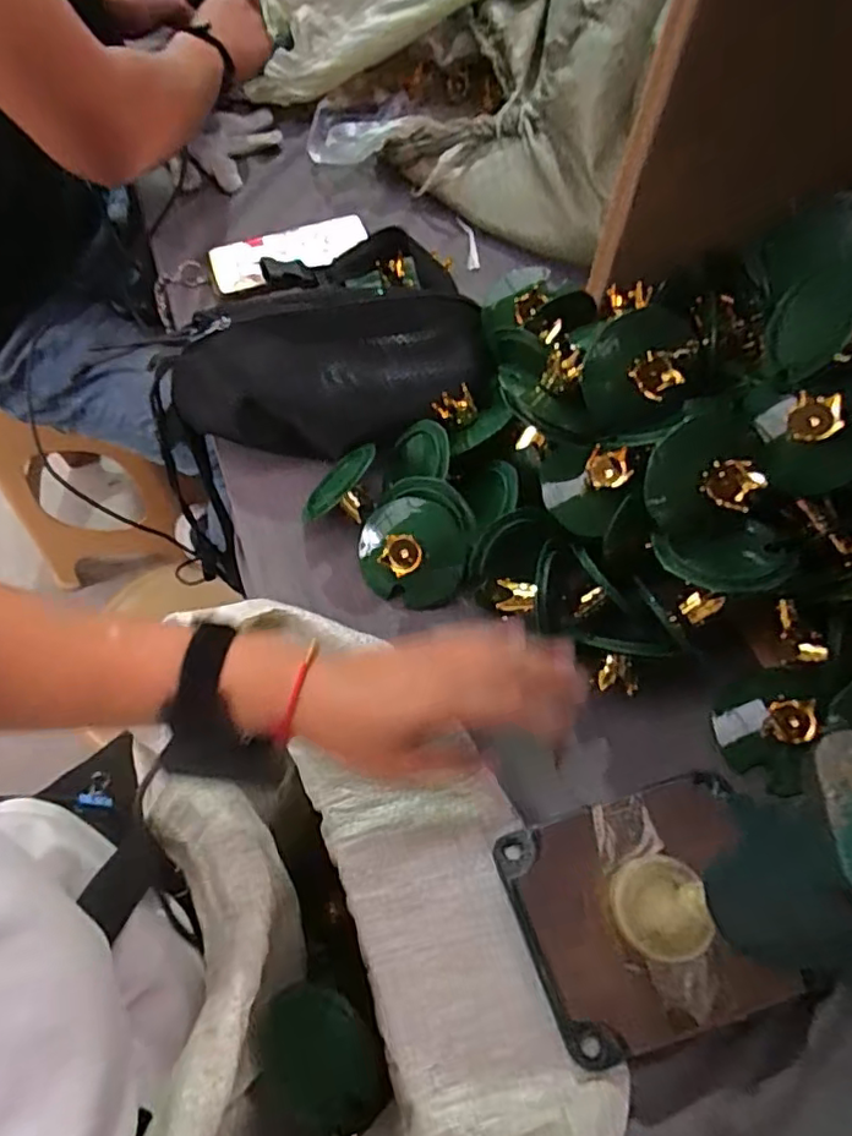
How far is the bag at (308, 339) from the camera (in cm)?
56.6
